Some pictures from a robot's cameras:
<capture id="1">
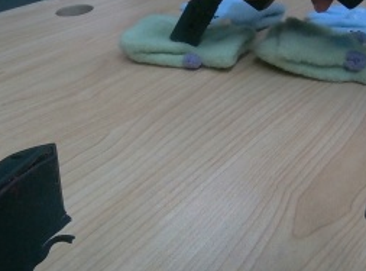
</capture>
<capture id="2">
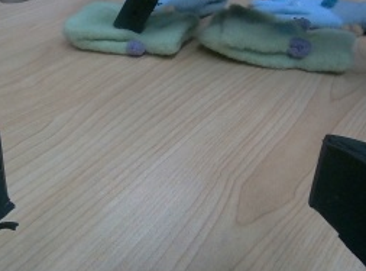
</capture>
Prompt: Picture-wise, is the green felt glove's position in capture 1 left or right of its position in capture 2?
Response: right

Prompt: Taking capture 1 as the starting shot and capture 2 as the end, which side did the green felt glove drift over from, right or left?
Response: right

